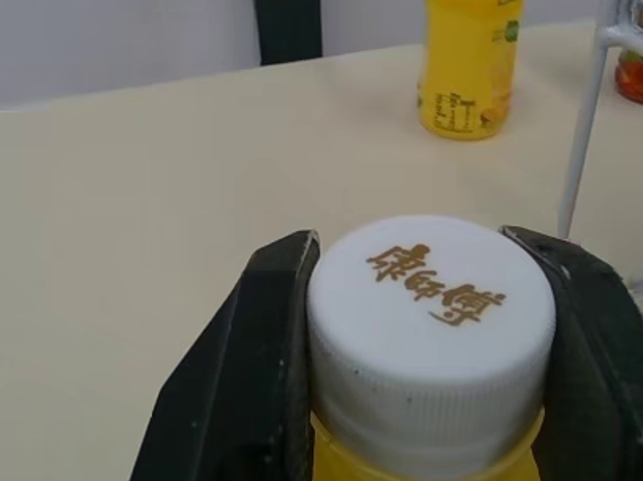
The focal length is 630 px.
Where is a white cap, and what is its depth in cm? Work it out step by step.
Location: (434, 310)
Edges: (431, 215), (431, 480)
Span in the image = 480 - 215 = 265 px
Real span ≈ 3.4 cm
Depth = focal length · real span / span in the image = 630 · 3.4 / 265 = 8.1 cm
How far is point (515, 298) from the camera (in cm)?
7.6
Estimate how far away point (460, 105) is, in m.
0.394
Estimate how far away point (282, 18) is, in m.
0.632
